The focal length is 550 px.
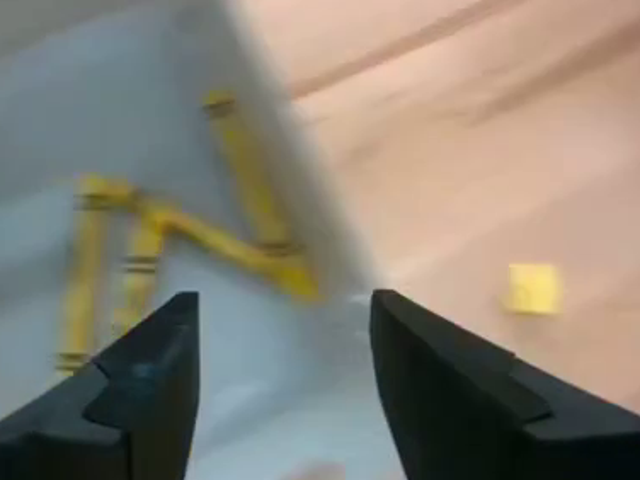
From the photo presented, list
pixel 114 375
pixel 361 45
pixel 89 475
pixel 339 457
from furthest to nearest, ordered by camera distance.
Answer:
pixel 361 45 → pixel 339 457 → pixel 114 375 → pixel 89 475

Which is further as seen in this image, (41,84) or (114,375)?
(41,84)

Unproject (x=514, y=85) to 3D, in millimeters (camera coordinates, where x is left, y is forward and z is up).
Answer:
(-87, 263, 70)

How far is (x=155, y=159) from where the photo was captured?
0.701 ft

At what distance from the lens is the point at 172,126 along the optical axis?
21.7 centimetres

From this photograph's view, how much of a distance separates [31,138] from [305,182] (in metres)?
0.11

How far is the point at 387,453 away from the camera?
0.23 m

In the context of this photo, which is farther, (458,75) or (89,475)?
(458,75)

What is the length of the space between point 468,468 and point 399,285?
166 mm

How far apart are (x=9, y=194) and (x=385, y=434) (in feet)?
0.58

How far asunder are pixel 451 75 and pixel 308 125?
71mm

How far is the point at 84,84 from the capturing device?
0.21 metres

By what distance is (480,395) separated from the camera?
7.0 cm

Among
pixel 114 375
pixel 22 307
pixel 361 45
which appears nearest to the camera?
pixel 114 375

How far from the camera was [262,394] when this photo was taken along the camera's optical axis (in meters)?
0.22

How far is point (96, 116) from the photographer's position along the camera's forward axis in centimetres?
20.8

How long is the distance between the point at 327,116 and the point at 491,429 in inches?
7.30

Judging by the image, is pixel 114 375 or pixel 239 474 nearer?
pixel 114 375

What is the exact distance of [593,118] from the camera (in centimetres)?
27.2

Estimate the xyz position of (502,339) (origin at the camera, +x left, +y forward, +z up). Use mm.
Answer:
(-76, 249, -42)

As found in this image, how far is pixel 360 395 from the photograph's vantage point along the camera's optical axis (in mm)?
229

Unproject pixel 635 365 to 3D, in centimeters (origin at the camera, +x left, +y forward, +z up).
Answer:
(-13.7, 26.4, -5.5)

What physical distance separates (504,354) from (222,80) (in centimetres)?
17.6
